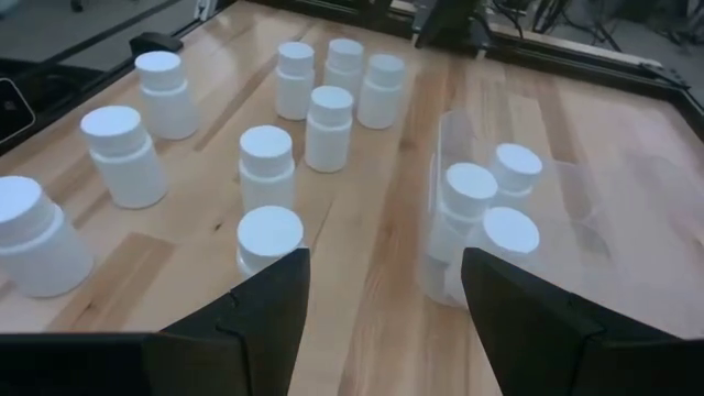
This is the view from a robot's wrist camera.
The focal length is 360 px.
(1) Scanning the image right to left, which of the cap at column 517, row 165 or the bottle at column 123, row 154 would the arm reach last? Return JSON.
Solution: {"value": "the bottle"}
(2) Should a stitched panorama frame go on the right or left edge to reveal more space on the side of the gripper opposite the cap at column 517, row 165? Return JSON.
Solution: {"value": "left"}
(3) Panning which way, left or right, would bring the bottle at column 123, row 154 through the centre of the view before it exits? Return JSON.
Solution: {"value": "left"}
